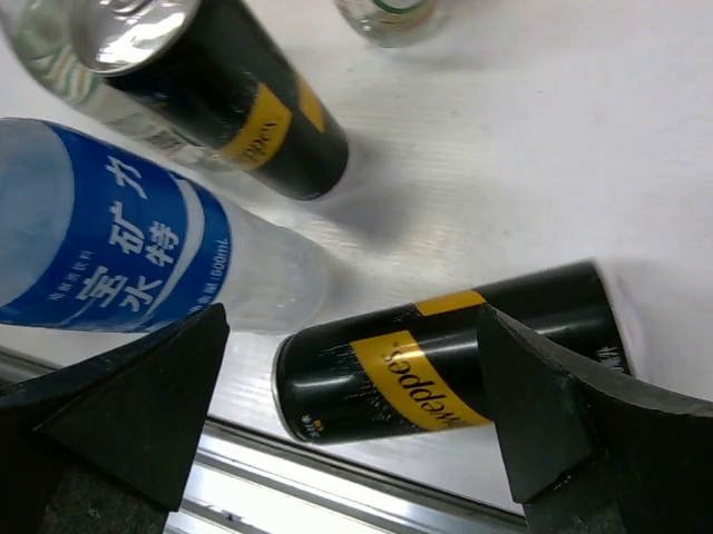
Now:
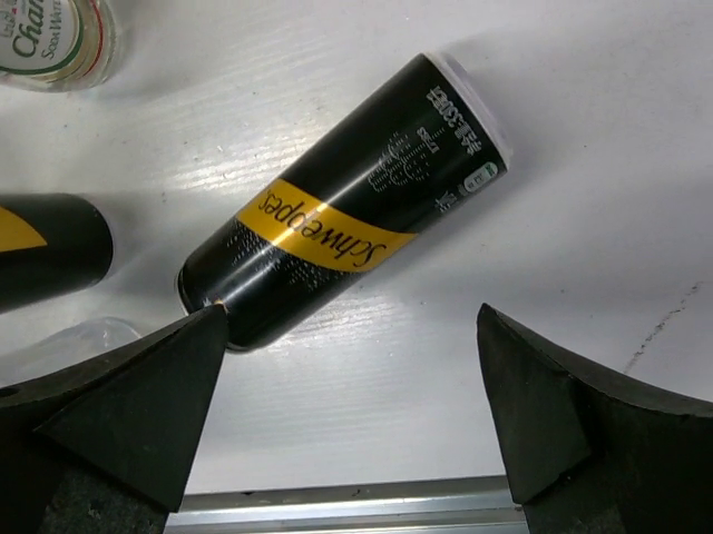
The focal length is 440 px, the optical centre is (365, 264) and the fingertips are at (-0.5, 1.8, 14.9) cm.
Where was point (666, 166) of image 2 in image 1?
out of view
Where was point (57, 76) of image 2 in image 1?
[389, 18]
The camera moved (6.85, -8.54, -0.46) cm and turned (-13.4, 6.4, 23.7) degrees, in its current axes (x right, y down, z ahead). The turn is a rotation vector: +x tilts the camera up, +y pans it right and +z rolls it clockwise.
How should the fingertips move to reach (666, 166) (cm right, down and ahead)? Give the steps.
In image 1: out of view, so can't triangulate
Depth by eye ~ 18.1 cm
Right of the camera ~ 12.6 cm
Down from the camera ~ -4.1 cm
From the fingertips = (right, down, depth) - fingertips = (12.6, -4.1, 18.1) - (-0.5, 1.8, 14.9) = (13.1, -5.9, 3.2) cm
Between the fingers? no
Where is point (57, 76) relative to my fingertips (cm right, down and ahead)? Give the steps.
In image 1: (389, 18)
Lens distortion: small
Without the rotation = (389, 18) rotated by (13.4, -6.4, -23.7) degrees = (196, -118)
Disparity in y = -118 - 76 = -194 px
Pixels from centre = -118 - 264 = -382 px
Depth = (focal length * move down - pixels from centre * move ahead) / disparity = (440 * (-8.54) - (-382) * (-0.46)) / (-194) = (-3757.6 - 175.72) / (-194) = -3933.32 / (-194) = 20.3 cm
Right of the camera ~ -14.5 cm
Down from the camera ~ -8.9 cm
From the fingertips = (right, down, depth) - fingertips = (-14.5, -8.9, 20.3) - (-0.5, 1.8, 14.9) = (-14.0, -10.7, 5.4) cm
Between the fingers? no
